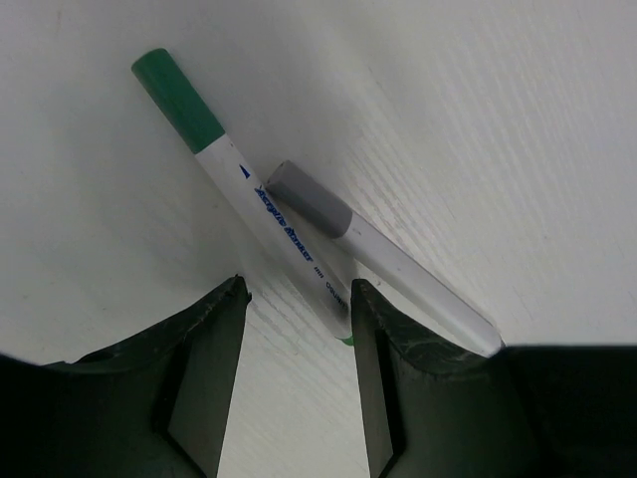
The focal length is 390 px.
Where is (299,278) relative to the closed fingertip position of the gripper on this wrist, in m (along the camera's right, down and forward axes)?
(0.001, -0.004, -0.008)

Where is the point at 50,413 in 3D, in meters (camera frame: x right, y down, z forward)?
(-0.031, 0.020, 0.046)

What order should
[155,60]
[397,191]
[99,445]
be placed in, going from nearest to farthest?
[99,445]
[155,60]
[397,191]

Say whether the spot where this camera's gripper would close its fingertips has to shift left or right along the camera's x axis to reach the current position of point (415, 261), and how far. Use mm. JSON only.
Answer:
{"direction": "right", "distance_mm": 46}

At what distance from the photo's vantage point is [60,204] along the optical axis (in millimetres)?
132

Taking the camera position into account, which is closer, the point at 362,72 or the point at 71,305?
the point at 362,72

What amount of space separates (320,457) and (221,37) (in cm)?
18.5

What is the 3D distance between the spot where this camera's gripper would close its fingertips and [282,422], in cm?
7.3

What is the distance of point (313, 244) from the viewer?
144 millimetres

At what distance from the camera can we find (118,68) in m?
0.12

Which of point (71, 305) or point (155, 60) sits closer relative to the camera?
point (155, 60)

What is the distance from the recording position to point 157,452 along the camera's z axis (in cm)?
7.2

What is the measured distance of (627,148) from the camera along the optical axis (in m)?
0.14

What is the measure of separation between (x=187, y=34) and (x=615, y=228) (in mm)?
172

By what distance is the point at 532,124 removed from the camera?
0.443 feet

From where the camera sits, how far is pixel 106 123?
12.3cm

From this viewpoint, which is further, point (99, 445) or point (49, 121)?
point (49, 121)

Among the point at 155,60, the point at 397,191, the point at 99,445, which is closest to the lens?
the point at 99,445

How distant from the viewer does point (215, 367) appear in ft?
0.35

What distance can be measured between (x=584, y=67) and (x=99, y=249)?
0.586ft

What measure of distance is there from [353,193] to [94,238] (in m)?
0.09

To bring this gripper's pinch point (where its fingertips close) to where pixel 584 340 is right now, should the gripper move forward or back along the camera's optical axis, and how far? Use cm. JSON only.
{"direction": "forward", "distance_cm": 2.6}

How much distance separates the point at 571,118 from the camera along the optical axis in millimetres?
135

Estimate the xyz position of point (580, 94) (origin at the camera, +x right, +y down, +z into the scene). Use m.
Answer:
(0.092, -0.051, 0.132)

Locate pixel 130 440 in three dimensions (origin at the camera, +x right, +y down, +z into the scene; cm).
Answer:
(-2.9, 3.2, 6.3)

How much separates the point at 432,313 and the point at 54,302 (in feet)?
0.49

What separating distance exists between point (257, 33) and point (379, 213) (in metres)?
0.07
